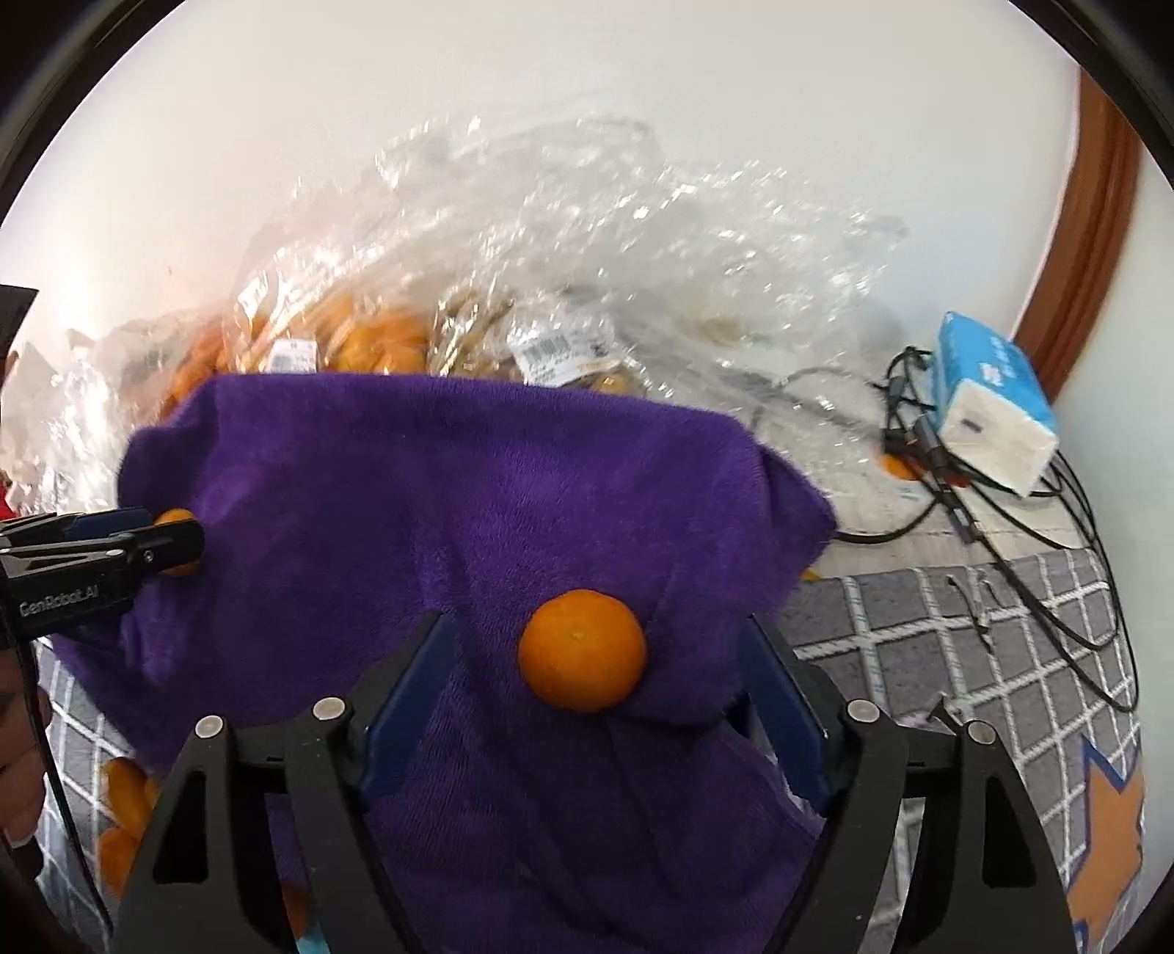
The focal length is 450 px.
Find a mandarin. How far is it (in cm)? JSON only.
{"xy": [582, 650], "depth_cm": 12.9}
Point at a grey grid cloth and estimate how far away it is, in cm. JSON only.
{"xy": [954, 624], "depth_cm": 15.6}
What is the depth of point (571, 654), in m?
0.129
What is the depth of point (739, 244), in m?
0.219
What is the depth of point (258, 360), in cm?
23.6
